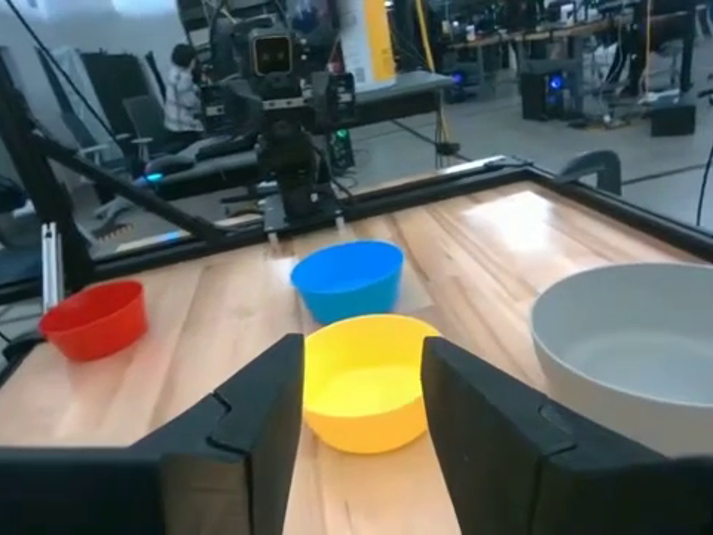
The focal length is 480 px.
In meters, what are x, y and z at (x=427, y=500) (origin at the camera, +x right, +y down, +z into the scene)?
(0.042, 0.139, 0.289)

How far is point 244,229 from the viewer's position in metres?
0.764

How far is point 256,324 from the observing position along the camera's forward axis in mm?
518

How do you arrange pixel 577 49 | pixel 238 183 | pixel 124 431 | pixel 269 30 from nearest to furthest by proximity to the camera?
pixel 124 431
pixel 269 30
pixel 238 183
pixel 577 49

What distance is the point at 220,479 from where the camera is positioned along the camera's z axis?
0.047m

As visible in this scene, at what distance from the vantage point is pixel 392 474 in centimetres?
30.9

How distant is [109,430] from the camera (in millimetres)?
396

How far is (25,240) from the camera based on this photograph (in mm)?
2112

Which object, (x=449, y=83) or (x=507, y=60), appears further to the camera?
(x=507, y=60)

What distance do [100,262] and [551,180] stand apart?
71.1 cm

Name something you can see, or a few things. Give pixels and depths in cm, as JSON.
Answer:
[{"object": "yellow bowl", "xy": [366, 378], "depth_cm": 39.0}]

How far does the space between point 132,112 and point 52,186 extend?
4.316 m

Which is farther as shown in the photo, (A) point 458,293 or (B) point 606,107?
(B) point 606,107

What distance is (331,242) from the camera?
2.293ft

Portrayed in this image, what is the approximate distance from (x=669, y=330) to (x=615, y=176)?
0.402m

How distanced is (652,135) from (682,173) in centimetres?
87.2

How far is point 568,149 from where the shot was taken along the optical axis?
3.809m

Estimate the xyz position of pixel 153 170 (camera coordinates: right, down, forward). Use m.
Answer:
(-0.486, -0.233, 1.123)
